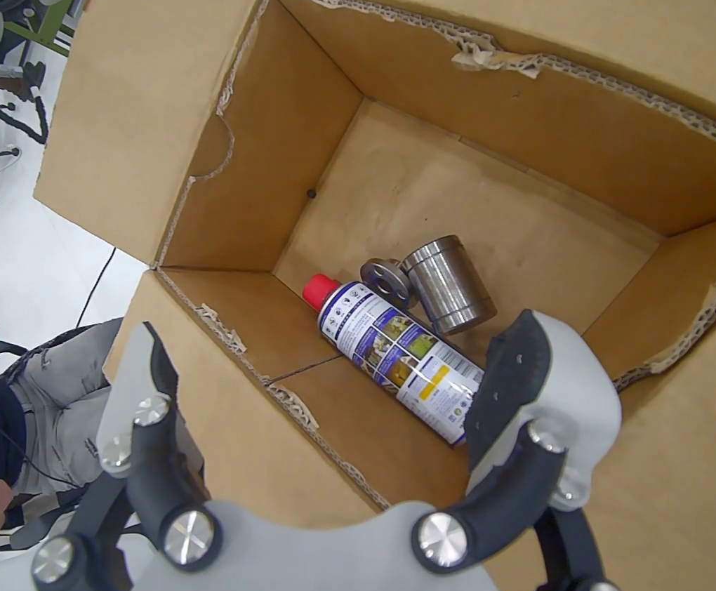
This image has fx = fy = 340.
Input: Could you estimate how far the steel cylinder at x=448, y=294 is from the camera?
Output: Roughly 0.272 metres
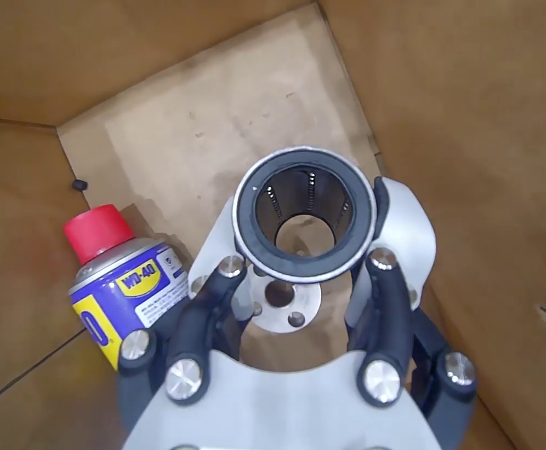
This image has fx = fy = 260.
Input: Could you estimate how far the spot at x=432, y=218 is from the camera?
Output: Roughly 0.127 metres
